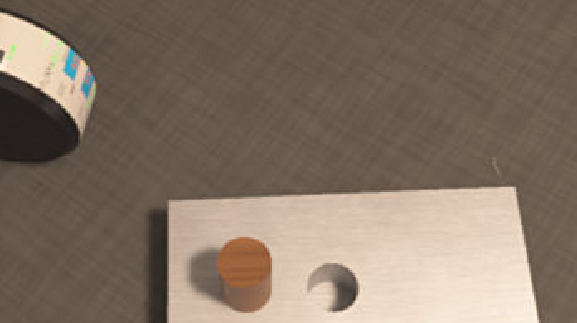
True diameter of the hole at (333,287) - 0.9 in
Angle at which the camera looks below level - 63 degrees
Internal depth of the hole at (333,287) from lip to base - 0.9 in
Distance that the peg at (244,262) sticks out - 1.2 in
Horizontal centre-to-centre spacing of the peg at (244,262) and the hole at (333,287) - 1.4 in
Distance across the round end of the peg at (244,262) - 0.8 in
